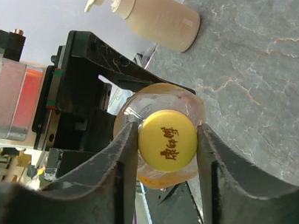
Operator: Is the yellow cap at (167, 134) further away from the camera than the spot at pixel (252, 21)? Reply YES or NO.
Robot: NO
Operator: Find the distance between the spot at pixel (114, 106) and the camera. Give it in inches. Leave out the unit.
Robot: 30.2
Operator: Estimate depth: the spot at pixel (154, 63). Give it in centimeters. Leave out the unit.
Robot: 68.7
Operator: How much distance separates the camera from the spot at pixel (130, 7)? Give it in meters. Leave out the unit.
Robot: 0.491
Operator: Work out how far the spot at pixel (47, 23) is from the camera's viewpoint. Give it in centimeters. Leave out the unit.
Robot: 68.4
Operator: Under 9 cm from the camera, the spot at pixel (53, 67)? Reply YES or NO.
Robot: NO
